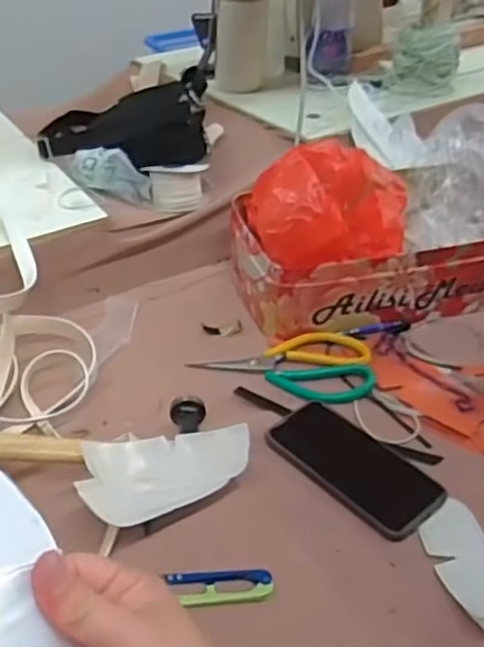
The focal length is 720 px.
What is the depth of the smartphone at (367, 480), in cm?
65.7
